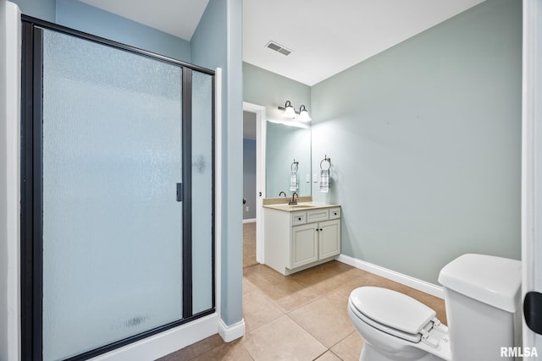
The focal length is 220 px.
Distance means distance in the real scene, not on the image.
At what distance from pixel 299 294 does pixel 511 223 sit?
192 centimetres

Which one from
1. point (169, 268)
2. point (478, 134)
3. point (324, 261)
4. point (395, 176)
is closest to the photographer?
point (169, 268)

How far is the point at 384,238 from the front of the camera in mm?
2611

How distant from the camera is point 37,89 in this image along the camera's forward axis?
114cm

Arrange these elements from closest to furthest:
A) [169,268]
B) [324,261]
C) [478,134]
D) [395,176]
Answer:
[169,268]
[478,134]
[395,176]
[324,261]

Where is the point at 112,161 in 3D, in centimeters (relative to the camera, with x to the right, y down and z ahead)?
(-99, -12, 135)

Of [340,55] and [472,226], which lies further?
[340,55]

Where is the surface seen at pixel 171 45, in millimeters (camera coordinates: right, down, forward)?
(-1110, -1512, 2418)

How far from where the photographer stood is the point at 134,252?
143cm

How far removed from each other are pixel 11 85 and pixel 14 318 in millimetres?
1122

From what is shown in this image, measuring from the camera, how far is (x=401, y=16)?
2064 millimetres

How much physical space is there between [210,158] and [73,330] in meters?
1.31

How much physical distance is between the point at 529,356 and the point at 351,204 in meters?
2.60

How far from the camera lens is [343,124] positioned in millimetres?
3061

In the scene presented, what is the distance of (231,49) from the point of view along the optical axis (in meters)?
1.60

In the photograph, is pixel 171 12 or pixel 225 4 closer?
pixel 225 4

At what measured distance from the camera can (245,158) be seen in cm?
660

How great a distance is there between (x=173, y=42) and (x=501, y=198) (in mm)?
3529

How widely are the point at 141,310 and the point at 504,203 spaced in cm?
291

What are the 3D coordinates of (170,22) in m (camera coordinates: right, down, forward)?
(-1.03, -1.62, 2.21)

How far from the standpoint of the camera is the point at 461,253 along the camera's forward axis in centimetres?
202

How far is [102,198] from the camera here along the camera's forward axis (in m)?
1.33

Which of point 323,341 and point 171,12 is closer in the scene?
point 323,341
